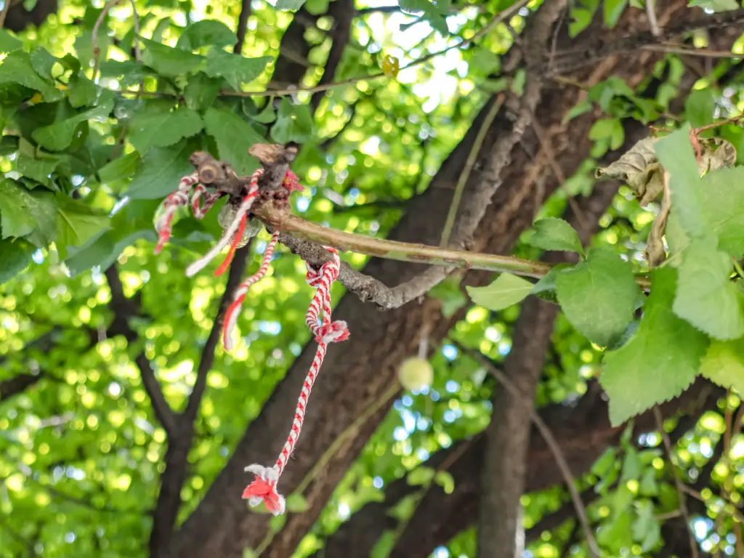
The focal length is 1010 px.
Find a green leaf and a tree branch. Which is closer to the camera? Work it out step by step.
Green leaf: pixel (653, 354), depth ≈ 34.6 cm
Tree branch: pixel (141, 359), depth ≈ 89.0 cm
Comparison: 34.6 < 89.0
Closer: green leaf
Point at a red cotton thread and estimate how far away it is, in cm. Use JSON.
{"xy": [322, 339], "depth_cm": 37.8}
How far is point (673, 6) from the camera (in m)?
0.747
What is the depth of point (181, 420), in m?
0.870
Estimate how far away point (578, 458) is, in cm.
105.1
